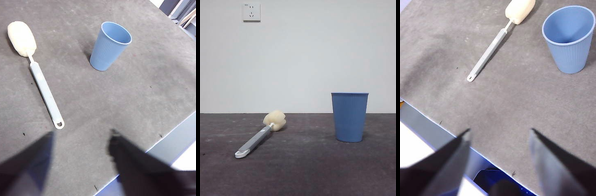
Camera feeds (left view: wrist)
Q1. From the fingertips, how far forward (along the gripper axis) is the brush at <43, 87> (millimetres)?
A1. 260 millimetres.

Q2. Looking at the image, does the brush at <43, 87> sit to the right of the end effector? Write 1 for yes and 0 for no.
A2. 0

